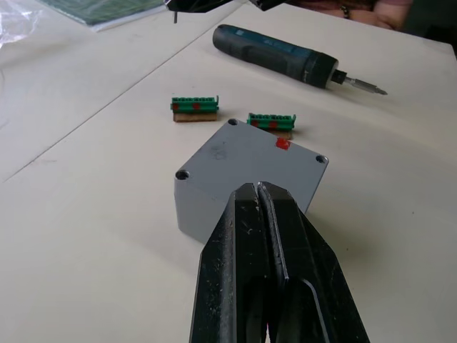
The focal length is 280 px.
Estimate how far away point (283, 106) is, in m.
0.324
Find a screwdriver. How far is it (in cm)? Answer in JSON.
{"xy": [311, 67], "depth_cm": 33.8}
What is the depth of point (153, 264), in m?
0.184
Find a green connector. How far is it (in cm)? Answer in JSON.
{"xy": [265, 121], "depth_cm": 27.9}
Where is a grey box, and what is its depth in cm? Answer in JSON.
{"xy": [241, 153], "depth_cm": 18.5}
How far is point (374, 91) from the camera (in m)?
0.345
